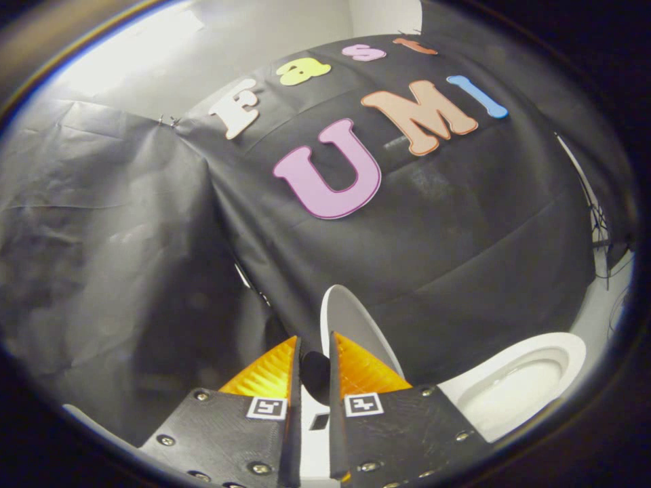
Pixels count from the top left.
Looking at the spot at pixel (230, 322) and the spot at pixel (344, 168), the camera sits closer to the spot at pixel (230, 322).
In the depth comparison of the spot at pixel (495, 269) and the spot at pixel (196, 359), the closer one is the spot at pixel (196, 359).
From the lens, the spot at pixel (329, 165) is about 678 mm away.
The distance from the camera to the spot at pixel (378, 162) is 635 mm.
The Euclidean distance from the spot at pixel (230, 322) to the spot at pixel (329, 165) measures 613 mm.
